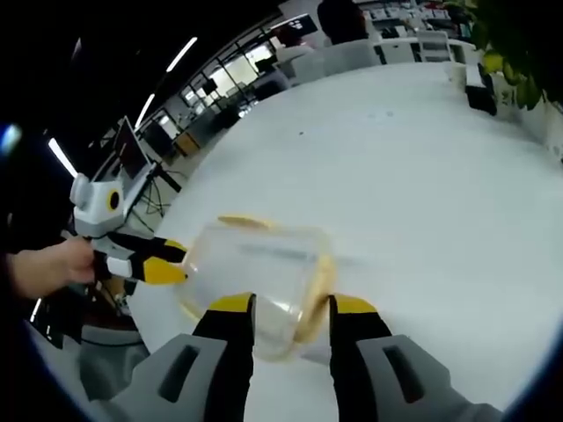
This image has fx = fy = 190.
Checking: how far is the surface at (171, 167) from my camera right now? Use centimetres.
441.4 centimetres.

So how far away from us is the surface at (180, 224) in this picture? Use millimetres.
445 millimetres.

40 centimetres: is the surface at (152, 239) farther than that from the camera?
No.

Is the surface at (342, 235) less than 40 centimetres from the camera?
Yes.

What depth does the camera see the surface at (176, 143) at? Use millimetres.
4351 millimetres.

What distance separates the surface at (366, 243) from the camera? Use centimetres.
18.8 centimetres.

